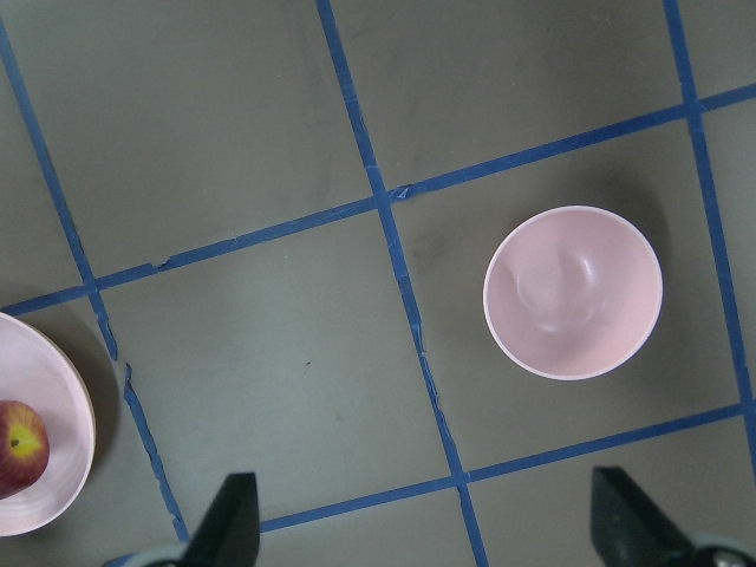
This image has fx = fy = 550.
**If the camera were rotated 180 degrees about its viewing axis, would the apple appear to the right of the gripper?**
Yes

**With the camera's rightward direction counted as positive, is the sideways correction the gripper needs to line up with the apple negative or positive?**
Negative

